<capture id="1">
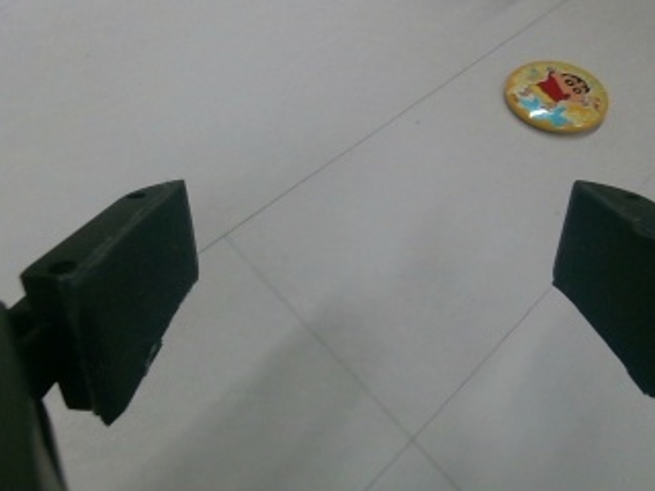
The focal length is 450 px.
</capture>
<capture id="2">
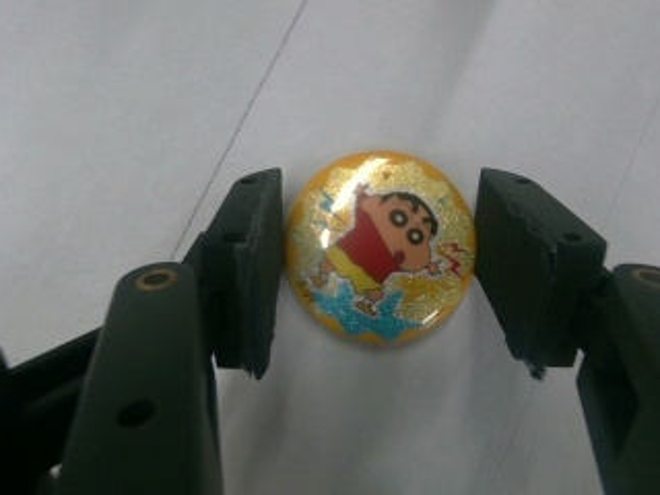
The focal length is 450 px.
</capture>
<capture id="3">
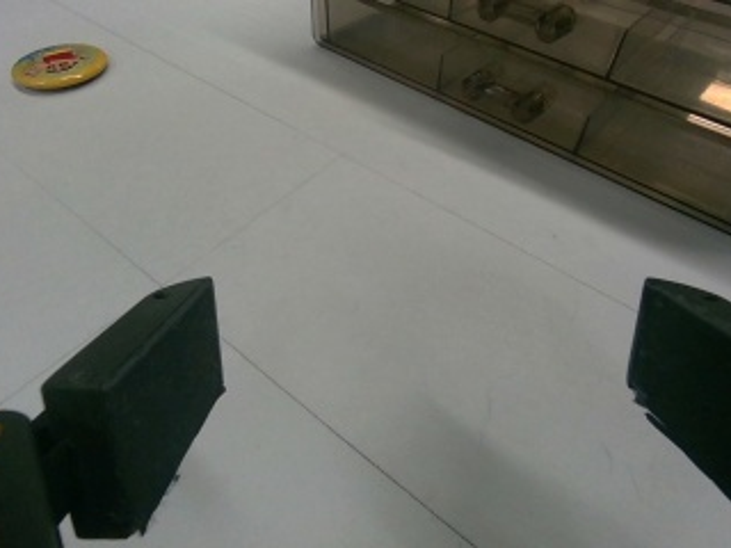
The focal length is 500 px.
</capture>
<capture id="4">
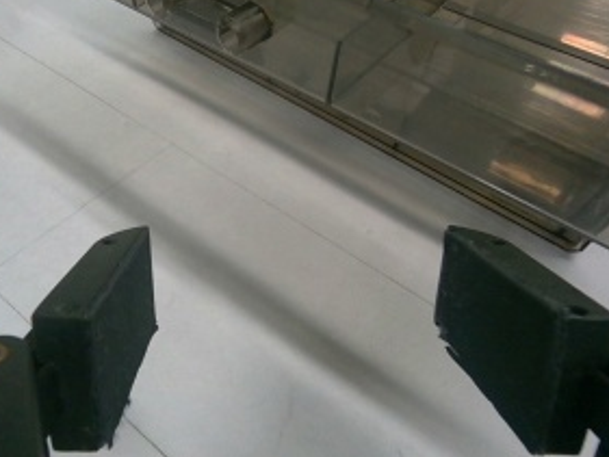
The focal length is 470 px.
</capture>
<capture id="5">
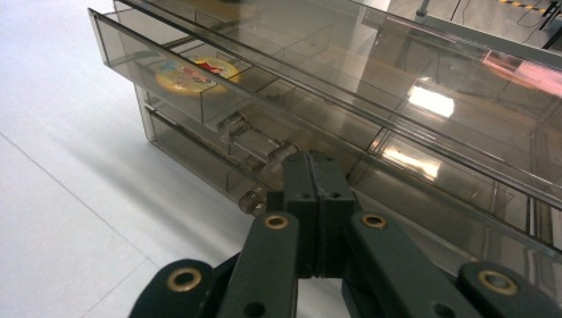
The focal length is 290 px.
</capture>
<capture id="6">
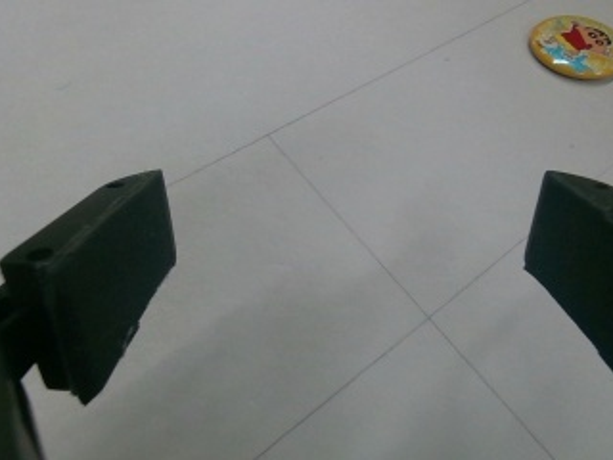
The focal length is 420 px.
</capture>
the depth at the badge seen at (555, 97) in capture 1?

The badge seen at (555, 97) in capture 1 sits 188 millimeters from the camera.

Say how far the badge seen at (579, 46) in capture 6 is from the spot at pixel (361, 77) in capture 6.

The estimated distance from the spot at pixel (361, 77) in capture 6 to the badge seen at (579, 46) in capture 6 is 104 millimeters.

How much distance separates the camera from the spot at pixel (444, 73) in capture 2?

The z-distance from the camera to the spot at pixel (444, 73) in capture 2 is 111 millimeters.

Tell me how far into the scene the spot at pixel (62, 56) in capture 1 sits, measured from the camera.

The spot at pixel (62, 56) in capture 1 has a depth from the camera of 214 millimeters.

